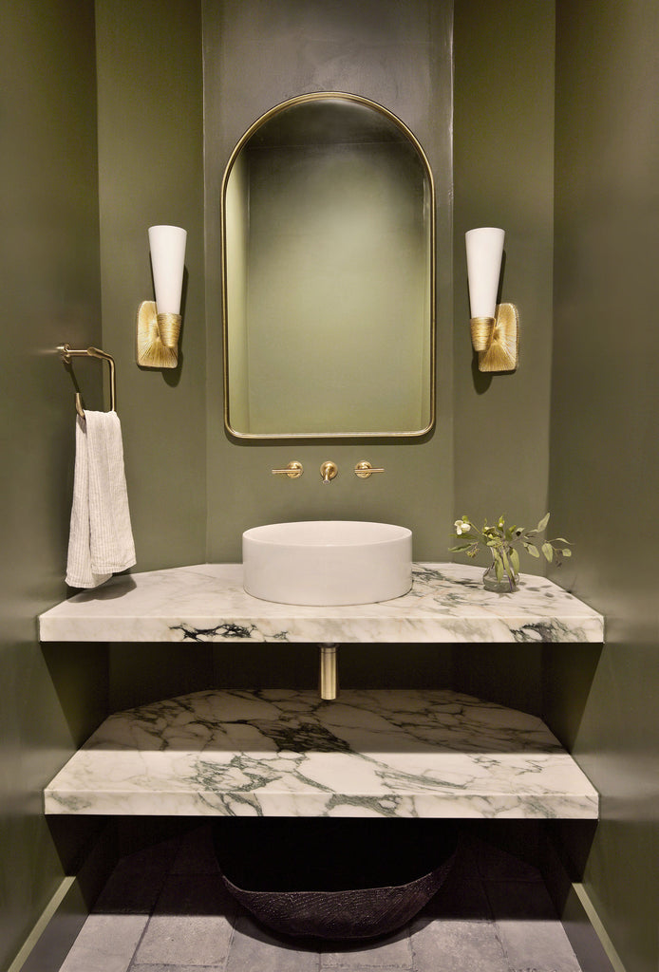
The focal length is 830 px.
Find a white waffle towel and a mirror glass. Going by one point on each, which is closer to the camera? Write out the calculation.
White waffle towel: pixel (99, 503), depth ≈ 183.1 cm
Mirror glass: pixel (327, 273), depth ≈ 221.9 cm
Depths: 183.1 < 221.9
Closer: white waffle towel
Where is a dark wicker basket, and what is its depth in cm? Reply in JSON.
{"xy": [335, 873], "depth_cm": 190.3}
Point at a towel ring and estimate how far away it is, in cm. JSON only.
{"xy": [90, 354], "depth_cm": 186.1}
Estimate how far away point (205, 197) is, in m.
2.236
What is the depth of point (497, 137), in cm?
210.8
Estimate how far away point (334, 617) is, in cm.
171.7
